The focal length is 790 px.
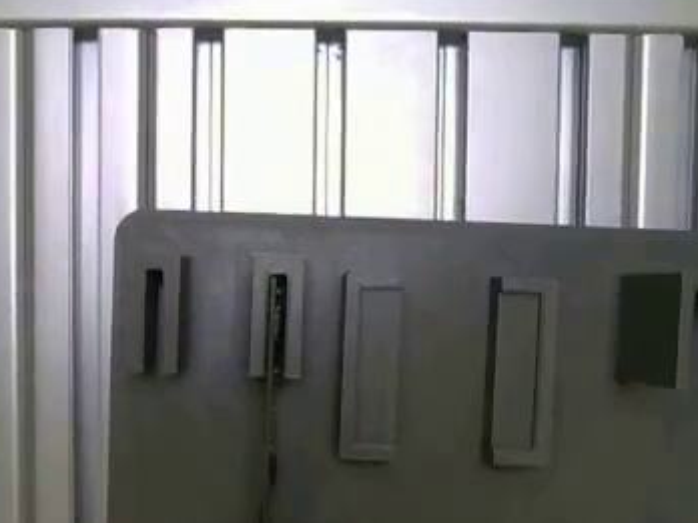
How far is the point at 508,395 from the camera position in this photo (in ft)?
0.815

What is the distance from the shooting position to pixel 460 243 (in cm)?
25.7

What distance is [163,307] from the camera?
0.752 ft

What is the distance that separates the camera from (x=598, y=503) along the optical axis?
0.847 feet

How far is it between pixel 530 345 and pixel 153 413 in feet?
0.393

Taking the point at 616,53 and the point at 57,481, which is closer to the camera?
the point at 57,481

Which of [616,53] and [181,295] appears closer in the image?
[181,295]

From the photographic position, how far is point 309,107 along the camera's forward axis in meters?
0.261

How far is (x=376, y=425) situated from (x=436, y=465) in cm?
2.6

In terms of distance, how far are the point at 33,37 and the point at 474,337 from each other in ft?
0.565

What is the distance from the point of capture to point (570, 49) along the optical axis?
10.90 inches

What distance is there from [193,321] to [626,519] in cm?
15.4

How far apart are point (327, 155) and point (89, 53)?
0.280ft

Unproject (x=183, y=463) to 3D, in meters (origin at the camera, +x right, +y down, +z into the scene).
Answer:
(-0.053, 0.065, 0.244)

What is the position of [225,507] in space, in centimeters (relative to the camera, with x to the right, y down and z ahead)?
(-3.9, 7.9, 24.5)

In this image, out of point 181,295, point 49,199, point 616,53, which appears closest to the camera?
point 181,295

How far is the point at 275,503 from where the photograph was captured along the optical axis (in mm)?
247

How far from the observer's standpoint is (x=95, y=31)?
0.258 m

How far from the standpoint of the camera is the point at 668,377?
0.746 feet

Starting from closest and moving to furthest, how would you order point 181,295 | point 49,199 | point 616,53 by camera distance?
point 181,295, point 49,199, point 616,53

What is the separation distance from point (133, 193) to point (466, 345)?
0.385 feet

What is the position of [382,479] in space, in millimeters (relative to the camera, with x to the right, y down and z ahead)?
(11, 70, 250)

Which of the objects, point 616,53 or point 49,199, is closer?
point 49,199
